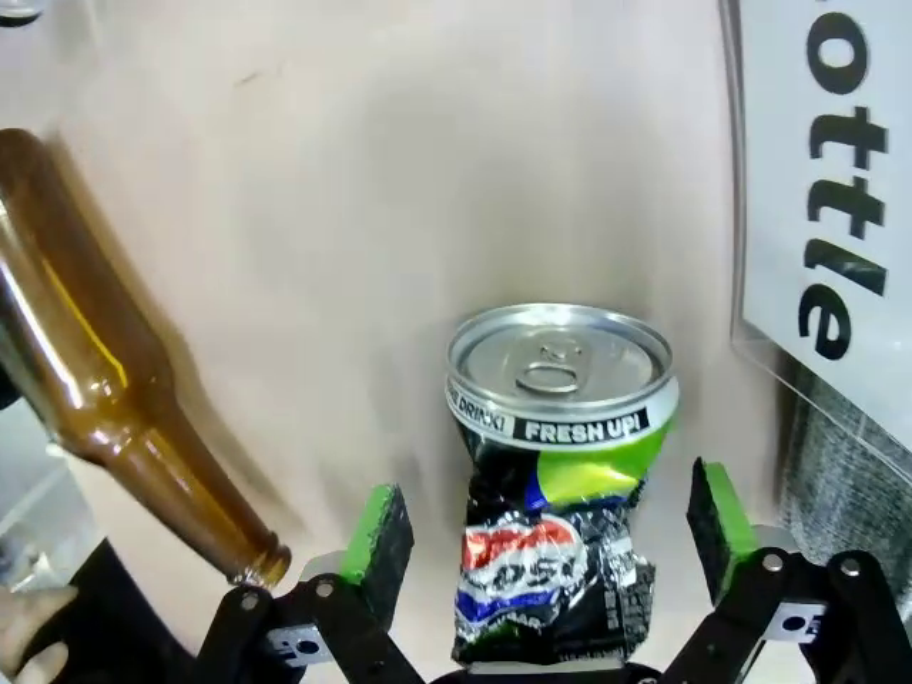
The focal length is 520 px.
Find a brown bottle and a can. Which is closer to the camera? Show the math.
Brown bottle: at (80, 349), depth ≈ 13.2 cm
Can: at (562, 391), depth ≈ 10.3 cm
Depths: 10.3 < 13.2
Answer: can
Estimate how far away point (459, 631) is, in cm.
15.1
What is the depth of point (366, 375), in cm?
16.2
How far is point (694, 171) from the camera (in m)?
0.122
